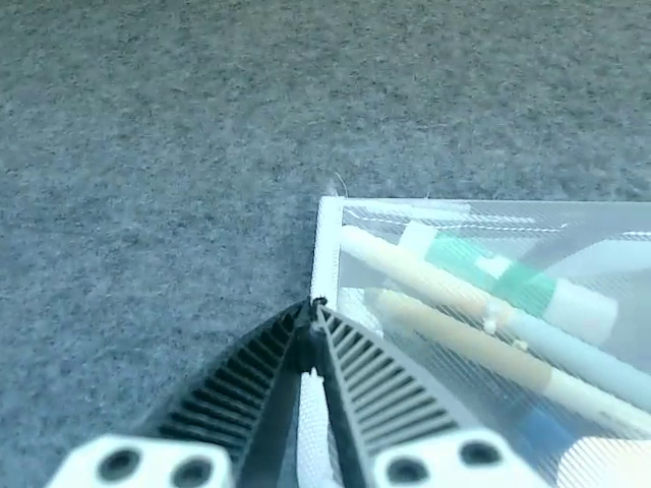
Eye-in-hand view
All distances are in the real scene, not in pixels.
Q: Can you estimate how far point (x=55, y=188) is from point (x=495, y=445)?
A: 0.235 m
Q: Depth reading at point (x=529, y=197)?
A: 0.216 m
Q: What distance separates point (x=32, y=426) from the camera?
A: 0.173 m
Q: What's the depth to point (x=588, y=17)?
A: 0.285 m
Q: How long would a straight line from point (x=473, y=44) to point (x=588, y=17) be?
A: 0.078 m
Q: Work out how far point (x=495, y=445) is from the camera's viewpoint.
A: 0.075 m
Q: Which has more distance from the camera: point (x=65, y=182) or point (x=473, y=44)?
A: point (x=473, y=44)
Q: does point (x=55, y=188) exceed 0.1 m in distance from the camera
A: yes
